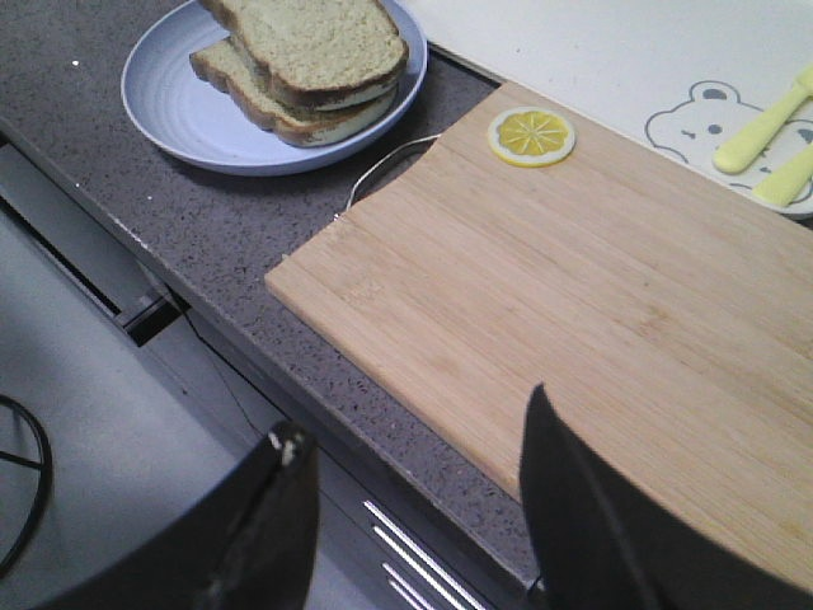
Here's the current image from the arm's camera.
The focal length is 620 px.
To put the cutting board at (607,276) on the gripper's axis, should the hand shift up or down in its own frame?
down
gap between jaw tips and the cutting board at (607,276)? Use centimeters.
27.0
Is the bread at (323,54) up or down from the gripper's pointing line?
up
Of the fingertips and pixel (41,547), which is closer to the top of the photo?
the fingertips
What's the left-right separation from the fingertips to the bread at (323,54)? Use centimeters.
left by 6.0
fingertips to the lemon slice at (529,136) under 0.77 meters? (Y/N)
Y
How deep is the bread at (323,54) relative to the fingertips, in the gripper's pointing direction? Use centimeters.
36.1
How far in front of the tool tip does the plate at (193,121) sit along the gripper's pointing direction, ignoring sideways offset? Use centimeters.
39.0
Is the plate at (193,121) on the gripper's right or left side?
left
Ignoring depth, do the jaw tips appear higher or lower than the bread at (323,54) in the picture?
lower
